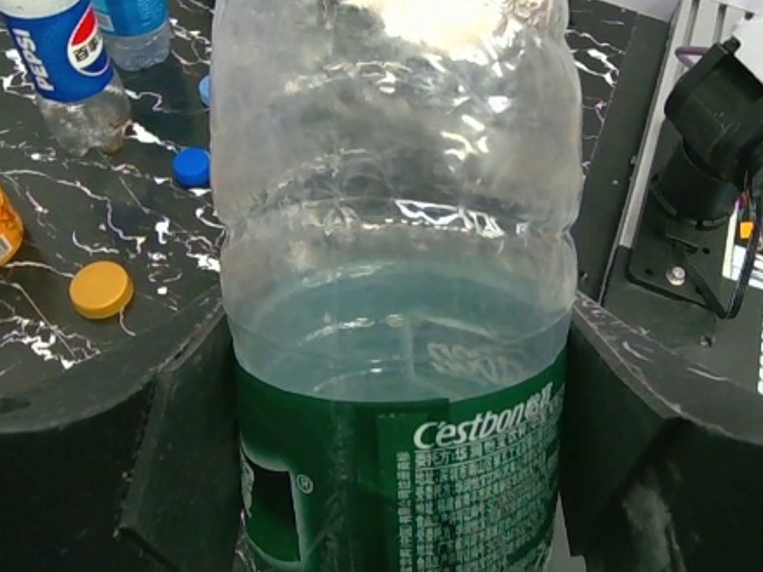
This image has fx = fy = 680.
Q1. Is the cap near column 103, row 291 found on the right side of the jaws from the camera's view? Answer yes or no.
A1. No

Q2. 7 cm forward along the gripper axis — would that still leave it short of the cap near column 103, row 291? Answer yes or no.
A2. Yes

